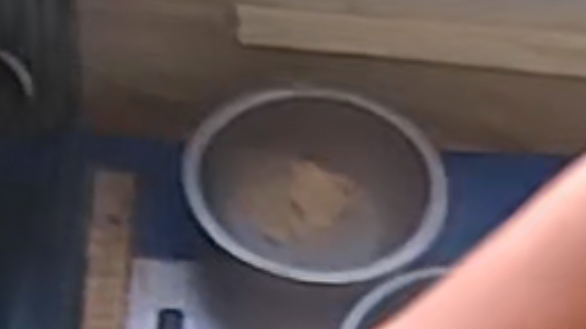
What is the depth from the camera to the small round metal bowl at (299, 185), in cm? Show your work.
Edge pixels: (181, 182), (448, 182)
True size parallel to the image plane ≈ 19.9 cm
Size in the image = 448 - 181 = 267 px
Focal length ≈ 1500 px
Distance from the camera = focal length × true size / size in the image = 1500 × 19.9 / 267 = 111.8 cm
